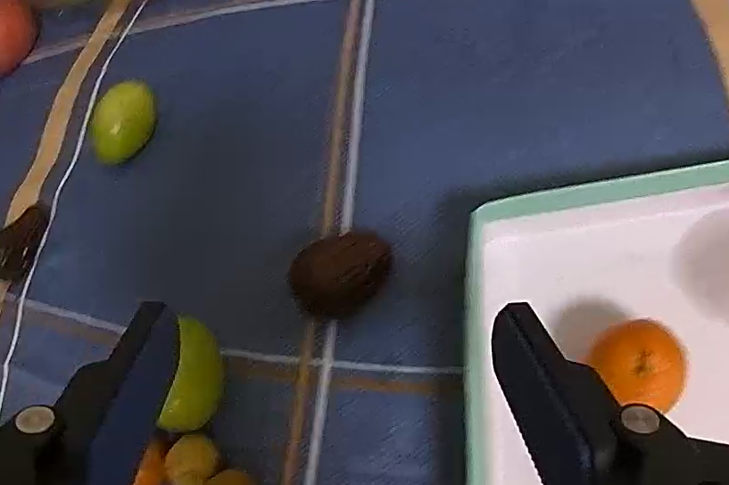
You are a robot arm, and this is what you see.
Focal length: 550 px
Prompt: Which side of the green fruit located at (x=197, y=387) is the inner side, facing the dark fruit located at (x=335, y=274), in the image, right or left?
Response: right

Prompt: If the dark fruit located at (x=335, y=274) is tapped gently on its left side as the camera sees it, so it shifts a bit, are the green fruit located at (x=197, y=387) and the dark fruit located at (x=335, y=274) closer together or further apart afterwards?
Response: further apart

